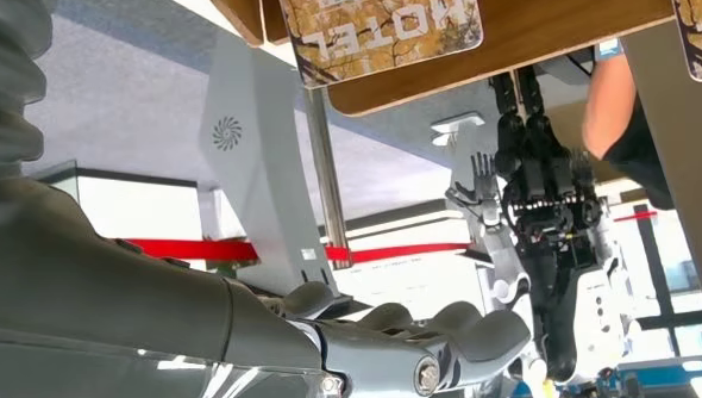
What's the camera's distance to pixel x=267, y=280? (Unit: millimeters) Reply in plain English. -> Relative to the camera, pixel x=267, y=280 sits at a depth of 1312 millimeters.
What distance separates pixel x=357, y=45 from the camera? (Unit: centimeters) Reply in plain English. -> Seen from the camera, pixel x=357, y=45 lies at a depth of 14.8 centimeters.
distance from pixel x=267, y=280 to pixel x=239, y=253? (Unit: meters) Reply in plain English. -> The distance of pixel x=267, y=280 from pixel x=239, y=253 is about 0.102 meters.
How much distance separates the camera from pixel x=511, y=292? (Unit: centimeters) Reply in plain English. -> The z-distance from the camera to pixel x=511, y=292 is 173.6 centimeters.
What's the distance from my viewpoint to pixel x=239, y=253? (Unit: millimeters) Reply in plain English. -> The z-distance from the camera to pixel x=239, y=253 is 1337 millimeters.
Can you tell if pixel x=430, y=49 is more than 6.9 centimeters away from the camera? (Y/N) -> Y
